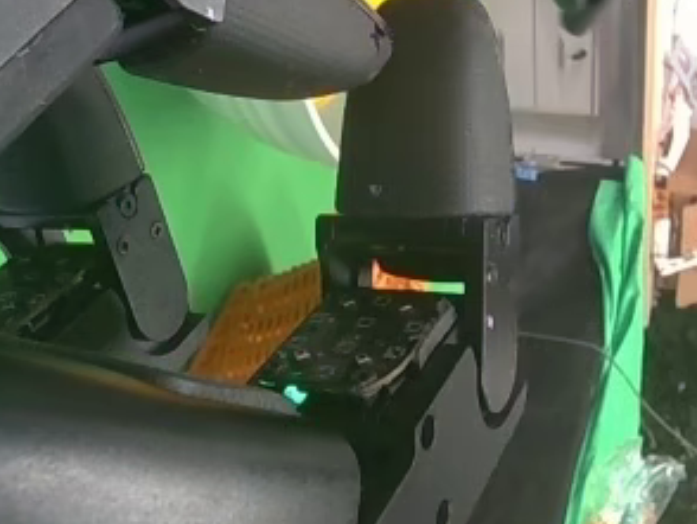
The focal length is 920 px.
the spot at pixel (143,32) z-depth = 11.7 cm.
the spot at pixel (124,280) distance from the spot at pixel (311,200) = 38.6 cm.
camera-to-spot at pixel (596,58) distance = 207.9 cm.
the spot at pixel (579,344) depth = 116.5 cm.
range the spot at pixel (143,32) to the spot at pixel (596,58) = 209.5 cm.
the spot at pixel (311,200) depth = 55.8 cm.
